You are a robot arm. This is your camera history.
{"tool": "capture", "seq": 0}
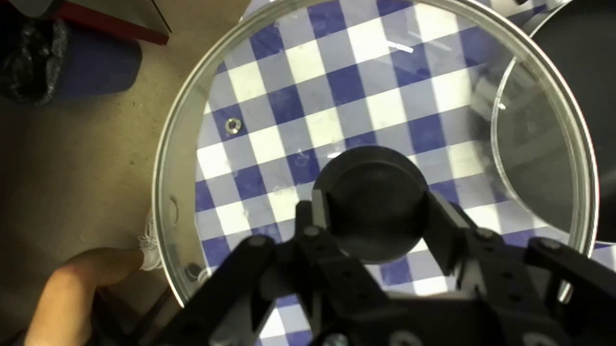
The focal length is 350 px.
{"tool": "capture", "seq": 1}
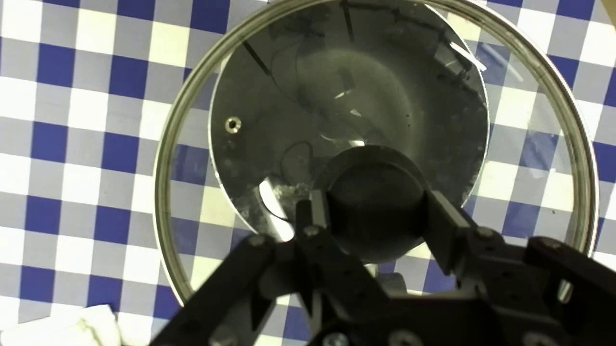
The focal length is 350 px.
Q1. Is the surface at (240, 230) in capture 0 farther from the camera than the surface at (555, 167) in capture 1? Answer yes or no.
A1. Yes

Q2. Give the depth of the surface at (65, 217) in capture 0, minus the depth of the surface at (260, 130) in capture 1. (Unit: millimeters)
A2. 1225 mm

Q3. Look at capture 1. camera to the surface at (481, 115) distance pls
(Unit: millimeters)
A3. Approximately 203 mm

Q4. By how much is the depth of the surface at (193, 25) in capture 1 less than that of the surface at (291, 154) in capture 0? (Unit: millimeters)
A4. 83 mm

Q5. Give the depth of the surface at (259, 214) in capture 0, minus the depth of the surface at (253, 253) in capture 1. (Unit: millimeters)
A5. 388 mm

